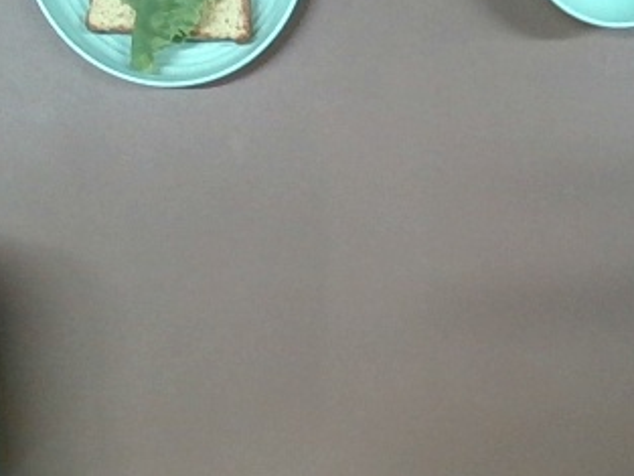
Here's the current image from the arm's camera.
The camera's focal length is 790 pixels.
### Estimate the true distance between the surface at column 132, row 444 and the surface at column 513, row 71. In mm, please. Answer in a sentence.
That's roughly 423 mm.

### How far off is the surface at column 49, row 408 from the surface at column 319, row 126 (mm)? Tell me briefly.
roughly 318 mm

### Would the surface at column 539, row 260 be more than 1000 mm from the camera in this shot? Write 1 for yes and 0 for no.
0

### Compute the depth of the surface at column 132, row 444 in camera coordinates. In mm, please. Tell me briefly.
651 mm or so.

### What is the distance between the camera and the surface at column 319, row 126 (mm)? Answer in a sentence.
It's roughly 590 mm from the lens.

